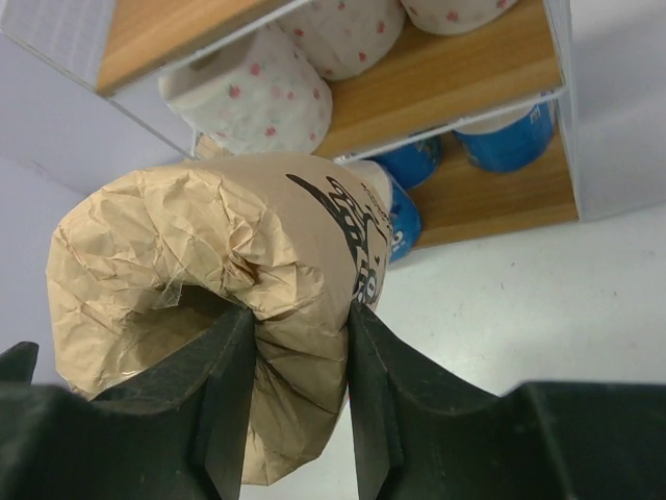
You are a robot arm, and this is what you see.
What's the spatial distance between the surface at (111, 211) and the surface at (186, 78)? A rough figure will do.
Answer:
26cm
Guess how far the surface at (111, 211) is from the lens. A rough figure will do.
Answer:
12cm
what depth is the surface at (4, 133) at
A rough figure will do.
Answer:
79cm
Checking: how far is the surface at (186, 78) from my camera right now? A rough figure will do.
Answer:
34cm
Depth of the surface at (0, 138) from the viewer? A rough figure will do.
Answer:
80cm
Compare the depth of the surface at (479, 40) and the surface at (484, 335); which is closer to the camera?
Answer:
the surface at (479, 40)
